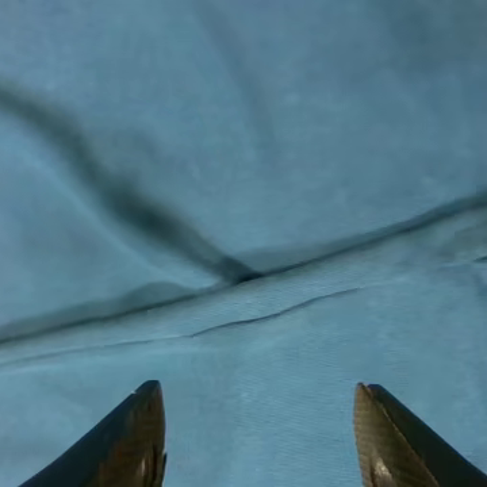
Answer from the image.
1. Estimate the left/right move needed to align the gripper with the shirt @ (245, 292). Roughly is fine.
Left: 0.01 meters.
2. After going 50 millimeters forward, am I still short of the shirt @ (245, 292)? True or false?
True.
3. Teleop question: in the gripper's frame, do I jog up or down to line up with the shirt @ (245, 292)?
Down.
